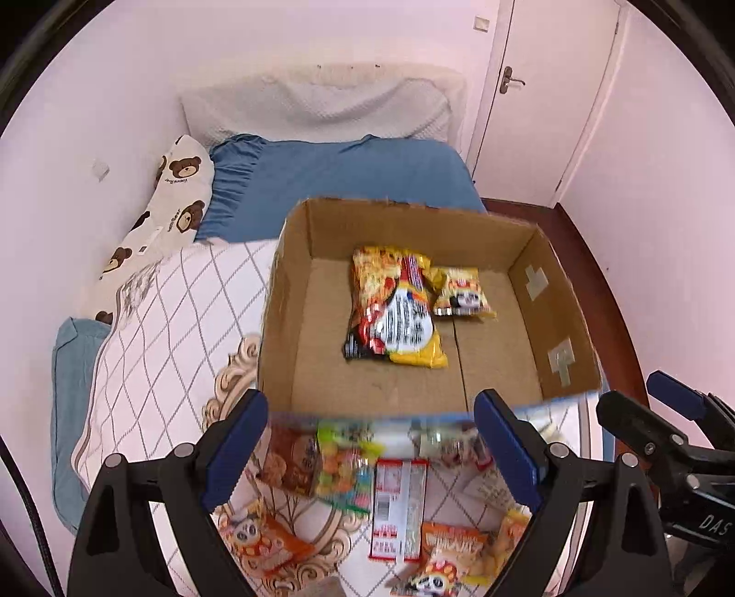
Depth comparison of the surface at (509, 285) and the surface at (326, 100): the farther is the surface at (326, 100).
In camera coordinates, the surface at (230, 211) has a depth of 97.2 centimetres.
Between the surface at (568, 209) and the surface at (517, 429), the nearer to the camera turns out to be the surface at (517, 429).
Of the surface at (324, 110) and the surface at (363, 482), the one farther from the camera is the surface at (324, 110).
The estimated distance from the surface at (230, 211) to the surface at (509, 285) is 100.8 centimetres.
Going straight from the surface at (568, 209) to the surface at (517, 429) covers 207.2 centimetres.
